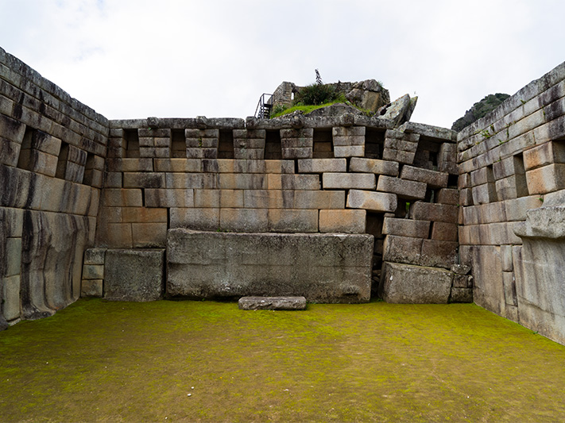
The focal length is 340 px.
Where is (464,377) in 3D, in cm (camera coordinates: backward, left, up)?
(-400, -212, -194)

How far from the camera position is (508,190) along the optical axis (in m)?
6.28

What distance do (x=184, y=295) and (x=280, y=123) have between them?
4415 millimetres

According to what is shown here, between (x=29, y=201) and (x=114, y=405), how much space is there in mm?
4255

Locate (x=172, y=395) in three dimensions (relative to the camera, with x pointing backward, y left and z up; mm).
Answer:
(-3472, 1121, -1882)

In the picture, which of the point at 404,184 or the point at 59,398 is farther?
the point at 404,184

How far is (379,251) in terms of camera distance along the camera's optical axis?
26.1 ft

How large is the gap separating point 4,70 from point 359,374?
6.72 m

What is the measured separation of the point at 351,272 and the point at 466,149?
12.7 ft

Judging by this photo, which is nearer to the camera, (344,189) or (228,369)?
(228,369)

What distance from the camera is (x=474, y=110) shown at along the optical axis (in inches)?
896

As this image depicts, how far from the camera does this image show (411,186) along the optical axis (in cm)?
786

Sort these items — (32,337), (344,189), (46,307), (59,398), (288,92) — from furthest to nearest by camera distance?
1. (288,92)
2. (344,189)
3. (46,307)
4. (32,337)
5. (59,398)

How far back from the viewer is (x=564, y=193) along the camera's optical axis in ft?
16.3

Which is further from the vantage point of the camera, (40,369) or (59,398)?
(40,369)

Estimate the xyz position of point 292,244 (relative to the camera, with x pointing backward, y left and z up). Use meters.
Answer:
(-7.30, -0.20, -0.71)

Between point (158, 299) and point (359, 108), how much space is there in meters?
17.5

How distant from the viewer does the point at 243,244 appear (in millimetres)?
7337

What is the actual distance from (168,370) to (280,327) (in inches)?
85.6

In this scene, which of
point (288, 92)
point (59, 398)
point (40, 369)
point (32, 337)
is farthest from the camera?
point (288, 92)

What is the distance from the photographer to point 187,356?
4.48m

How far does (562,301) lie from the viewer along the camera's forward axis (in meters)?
4.89

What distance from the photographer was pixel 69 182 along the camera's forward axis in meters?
6.80
